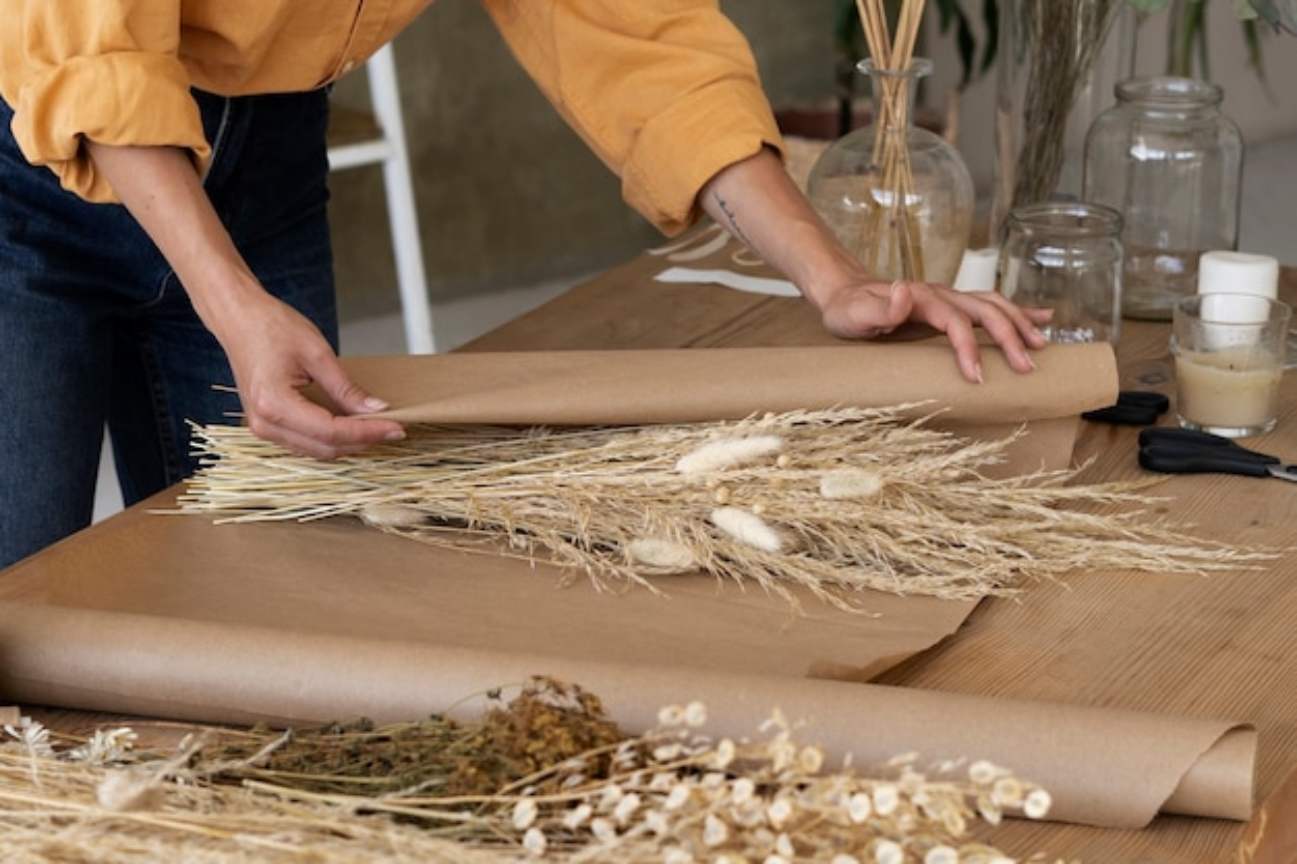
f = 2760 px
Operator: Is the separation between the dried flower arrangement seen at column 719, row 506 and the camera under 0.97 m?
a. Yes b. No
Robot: b. No
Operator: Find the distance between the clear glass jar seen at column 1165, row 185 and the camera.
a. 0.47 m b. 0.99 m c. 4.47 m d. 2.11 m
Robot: d. 2.11 m
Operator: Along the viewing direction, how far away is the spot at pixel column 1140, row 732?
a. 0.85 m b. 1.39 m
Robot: b. 1.39 m
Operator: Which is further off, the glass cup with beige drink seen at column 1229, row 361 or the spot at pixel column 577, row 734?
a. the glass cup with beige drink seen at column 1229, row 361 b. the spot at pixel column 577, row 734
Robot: a. the glass cup with beige drink seen at column 1229, row 361
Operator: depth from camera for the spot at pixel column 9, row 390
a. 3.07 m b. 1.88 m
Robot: b. 1.88 m
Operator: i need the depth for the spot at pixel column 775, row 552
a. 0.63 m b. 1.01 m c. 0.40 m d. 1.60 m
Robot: d. 1.60 m
